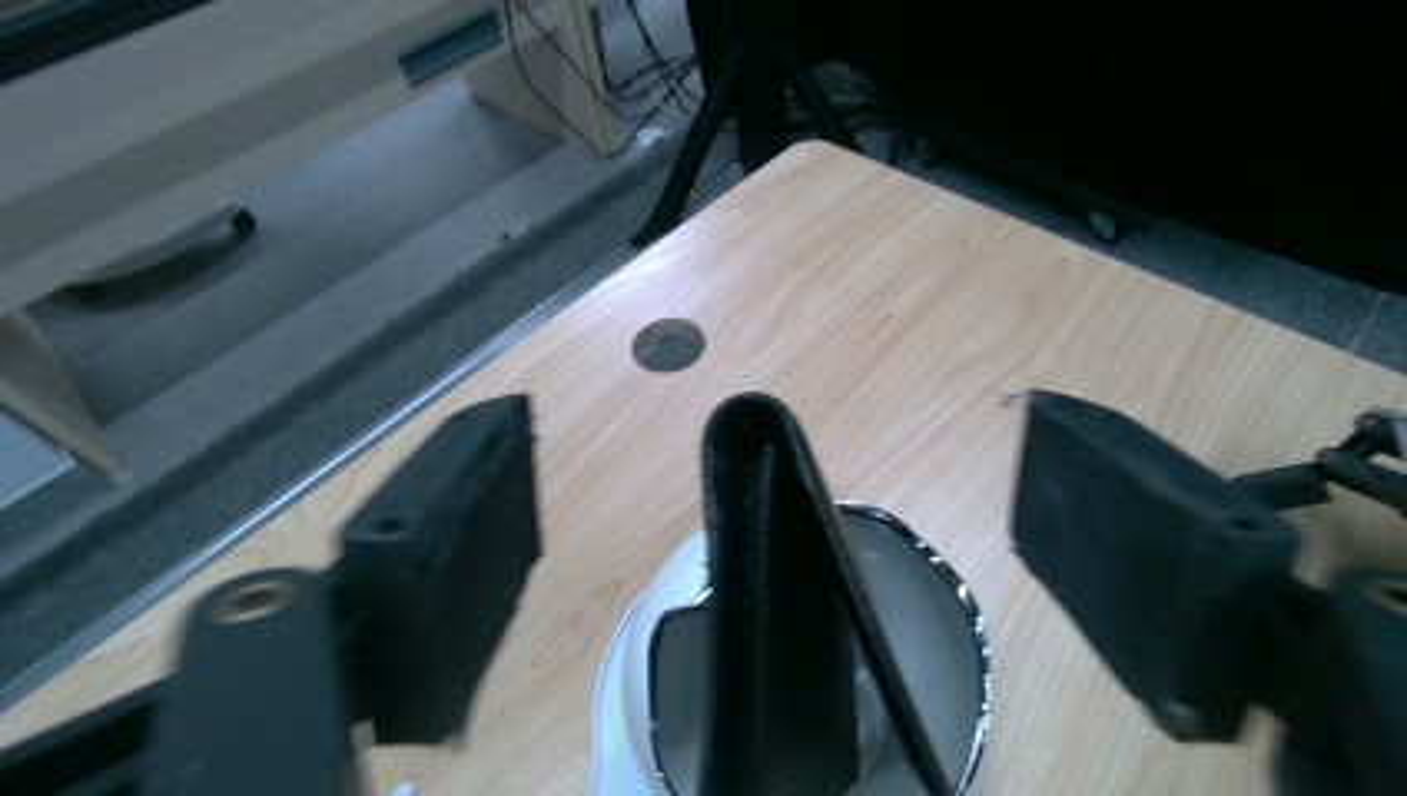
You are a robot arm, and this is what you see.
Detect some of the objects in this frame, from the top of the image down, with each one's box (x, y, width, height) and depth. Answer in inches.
- black tripod: [630, 0, 229, 245]; 52.8 in
- beige desk: [0, 0, 624, 474]; 40.5 in
- beige desk: [0, 146, 1407, 647]; 18.6 in

